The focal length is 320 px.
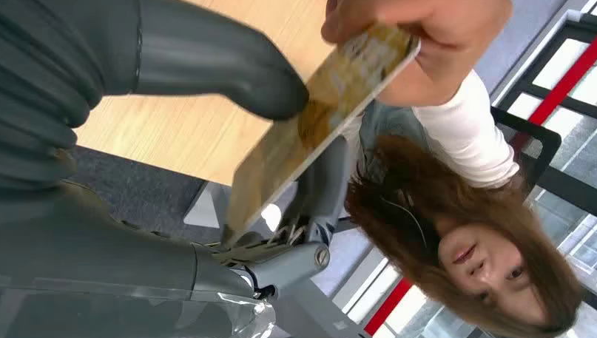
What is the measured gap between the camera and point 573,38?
10.754ft

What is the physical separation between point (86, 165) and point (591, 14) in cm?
445.0

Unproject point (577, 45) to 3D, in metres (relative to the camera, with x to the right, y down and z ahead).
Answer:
(2.823, -1.251, 3.248)

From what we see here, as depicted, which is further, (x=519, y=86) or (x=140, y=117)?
(x=519, y=86)

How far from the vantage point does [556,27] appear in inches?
131.27

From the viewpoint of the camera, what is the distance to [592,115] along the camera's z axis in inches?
115.55

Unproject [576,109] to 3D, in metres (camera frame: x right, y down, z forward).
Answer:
(2.632, -0.567, 3.020)

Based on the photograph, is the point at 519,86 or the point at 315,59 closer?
the point at 315,59

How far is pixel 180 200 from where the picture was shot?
5.163 feet

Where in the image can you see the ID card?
(320, 130)

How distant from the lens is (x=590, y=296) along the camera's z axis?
2.689 m

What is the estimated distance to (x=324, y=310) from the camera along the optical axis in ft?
3.853

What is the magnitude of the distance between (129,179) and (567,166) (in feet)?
11.939

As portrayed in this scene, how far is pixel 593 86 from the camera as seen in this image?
2.973 metres

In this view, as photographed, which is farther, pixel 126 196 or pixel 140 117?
pixel 126 196

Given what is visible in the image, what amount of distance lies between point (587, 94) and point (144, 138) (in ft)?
12.914

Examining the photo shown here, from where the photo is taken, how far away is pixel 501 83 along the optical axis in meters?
3.634

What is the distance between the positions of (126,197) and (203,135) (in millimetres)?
1113
